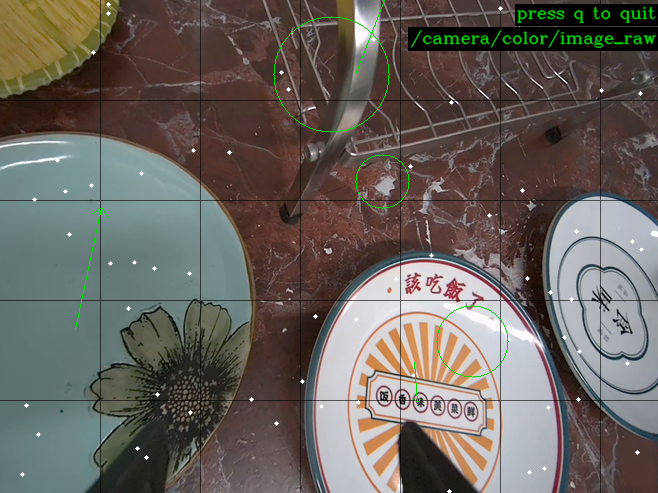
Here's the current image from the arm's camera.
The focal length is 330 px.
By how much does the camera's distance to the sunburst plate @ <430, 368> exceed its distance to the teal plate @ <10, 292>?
Roughly 92 mm

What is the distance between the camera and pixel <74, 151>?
Roughly 180 mm

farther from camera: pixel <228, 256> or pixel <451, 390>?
Pixel <451, 390>

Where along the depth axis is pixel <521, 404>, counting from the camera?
Roughly 269 mm

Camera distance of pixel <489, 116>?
Roughly 361 mm

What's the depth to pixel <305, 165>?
Roughly 184 mm

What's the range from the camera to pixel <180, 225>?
Roughly 199 mm

